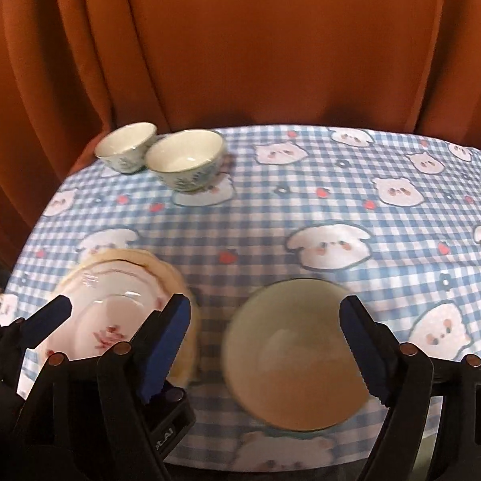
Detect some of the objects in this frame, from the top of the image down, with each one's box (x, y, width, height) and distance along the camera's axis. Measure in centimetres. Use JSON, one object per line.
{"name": "small floral bowl", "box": [94, 122, 64, 52], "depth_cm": 42.4}
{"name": "small floral bowl", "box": [146, 129, 80, 63], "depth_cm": 38.3}
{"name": "beige round plate", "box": [36, 249, 164, 138], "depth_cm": 23.4}
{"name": "white floral plate", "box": [36, 250, 163, 136], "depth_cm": 23.2}
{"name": "beige round plate", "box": [222, 279, 146, 152], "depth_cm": 19.6}

